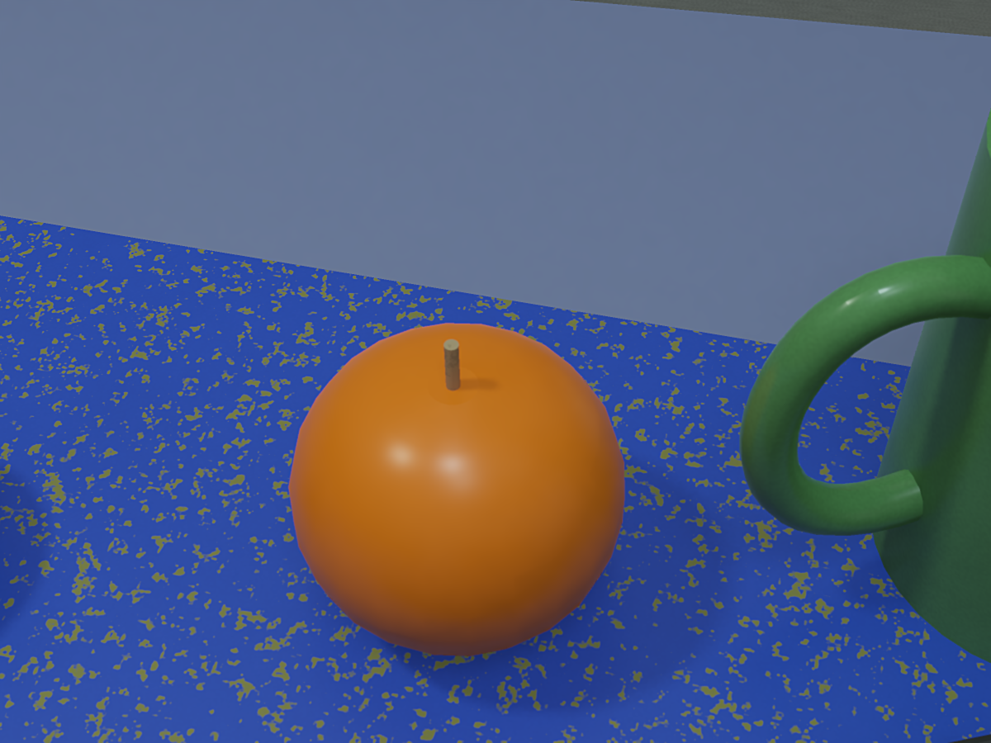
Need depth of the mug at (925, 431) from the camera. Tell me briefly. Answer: The depth is 256 millimeters.
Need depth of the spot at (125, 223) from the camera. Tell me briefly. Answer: The depth is 358 millimeters.
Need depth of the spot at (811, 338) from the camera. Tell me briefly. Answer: The depth is 223 millimeters.
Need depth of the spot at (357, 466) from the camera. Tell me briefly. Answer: The depth is 239 millimeters.
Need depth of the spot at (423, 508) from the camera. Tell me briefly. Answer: The depth is 234 millimeters.
